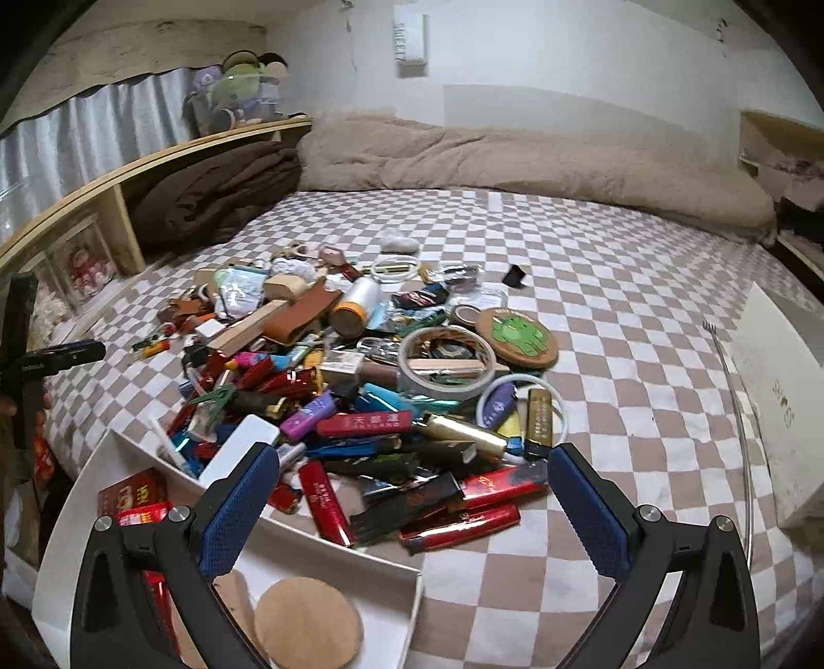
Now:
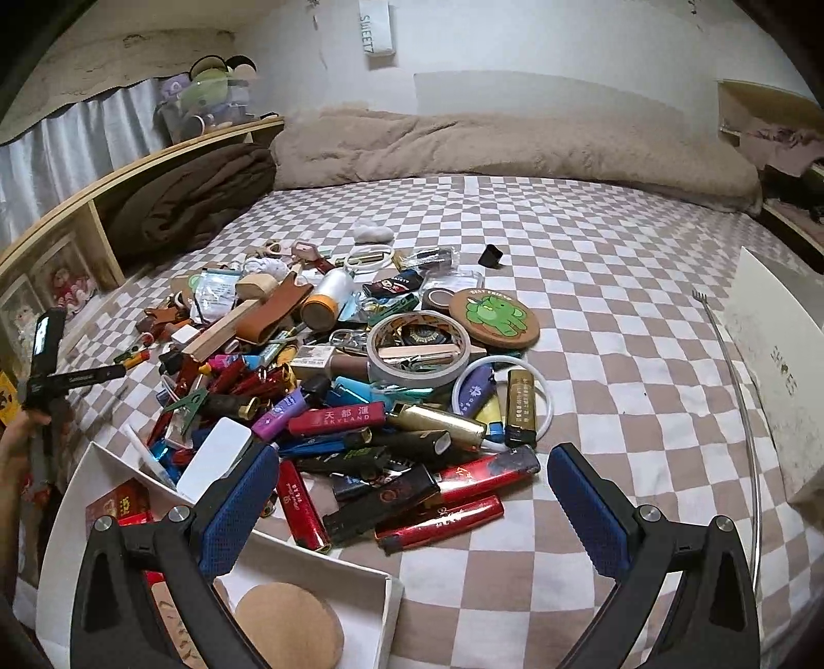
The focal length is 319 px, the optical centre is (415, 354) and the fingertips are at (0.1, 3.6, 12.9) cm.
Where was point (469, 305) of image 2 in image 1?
[495, 324]
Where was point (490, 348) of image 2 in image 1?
[512, 366]
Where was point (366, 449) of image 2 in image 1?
[397, 454]
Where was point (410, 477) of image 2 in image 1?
[437, 483]
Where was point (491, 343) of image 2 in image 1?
[514, 362]
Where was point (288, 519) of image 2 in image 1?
[314, 517]
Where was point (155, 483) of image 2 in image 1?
[178, 473]
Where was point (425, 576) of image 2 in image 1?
[447, 577]
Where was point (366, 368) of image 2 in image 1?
[395, 378]
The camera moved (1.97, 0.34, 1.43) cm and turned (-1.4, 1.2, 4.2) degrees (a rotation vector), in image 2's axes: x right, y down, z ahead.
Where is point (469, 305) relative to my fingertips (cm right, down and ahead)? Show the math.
In image 1: (495, 324)
Lens distortion: too large to triangulate
Depth by eye ≈ 31.9 cm
Right of the camera = (x − centre x) × depth / focal length = (469 − 415) × 31.9 / 319 = 5.4 cm
Down from the camera = (y − centre y) × depth / focal length = (305 − 354) × 31.9 / 319 = -4.9 cm
Offset = (right, down, depth) − fingertips = (5.4, -4.9, 31.9) − (0.1, 3.6, 12.9) = (5.3, -8.5, 19.0) cm
Between the fingers? no
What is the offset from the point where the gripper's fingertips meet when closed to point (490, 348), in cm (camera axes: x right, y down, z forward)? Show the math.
In image 1: (512, 366)
Lens distortion: too large to triangulate
Depth by eye ≈ 29.3 cm
Right of the camera = (x − centre x) × depth / focal length = (490 − 415) × 29.3 / 319 = 6.9 cm
Down from the camera = (y − centre y) × depth / focal length = (348 − 354) × 29.3 / 319 = -0.6 cm
Offset = (right, down, depth) − fingertips = (6.9, -0.6, 29.3) − (0.1, 3.6, 12.9) = (6.8, -4.2, 16.4) cm
Between the fingers? no
